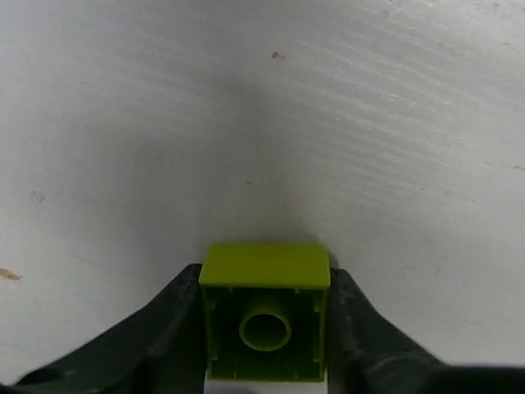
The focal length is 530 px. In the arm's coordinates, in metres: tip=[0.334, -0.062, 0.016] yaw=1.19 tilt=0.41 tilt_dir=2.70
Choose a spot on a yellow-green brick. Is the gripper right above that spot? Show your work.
Yellow-green brick: at (266, 262)
Where the gripper would land: (269, 279)
Gap right in the image ≈ -0.001 m
Gap up in the image ≈ 0.010 m
Image right, in the arm's axes = (cos(yaw), sin(yaw)) = (cos(1.19), sin(1.19)) = (0.372, 0.928)
Image up, in the arm's axes = (-sin(yaw), cos(yaw)) = (-0.928, 0.372)
Move = gap right × image right + gap up × image up = -0.001 × (0.372, 0.928) + 0.010 × (-0.928, 0.372) = (-0.010, 0.003) m
Target = tip + move = (0.334, -0.062) + (-0.010, 0.003) = (0.324, -0.059) m
Distance to move = √((-0.010)² + 0.003²) = 0.010 m
Lined up (within 0.02 m)? 0.010 < 0.02, so yes
